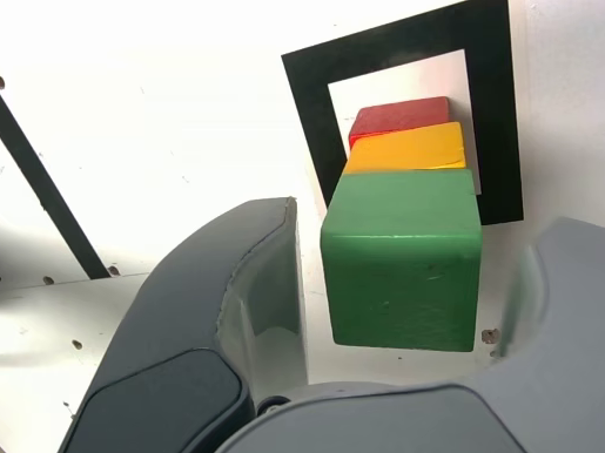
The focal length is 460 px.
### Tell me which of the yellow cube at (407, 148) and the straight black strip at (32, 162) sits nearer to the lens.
The yellow cube

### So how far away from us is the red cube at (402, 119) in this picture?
19cm

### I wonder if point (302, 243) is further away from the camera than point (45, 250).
No

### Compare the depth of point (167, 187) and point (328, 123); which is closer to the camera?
Point (328, 123)

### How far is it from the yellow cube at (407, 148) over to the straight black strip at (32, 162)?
24cm

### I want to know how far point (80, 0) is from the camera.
23cm

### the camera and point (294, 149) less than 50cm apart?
Yes

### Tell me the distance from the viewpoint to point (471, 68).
20cm

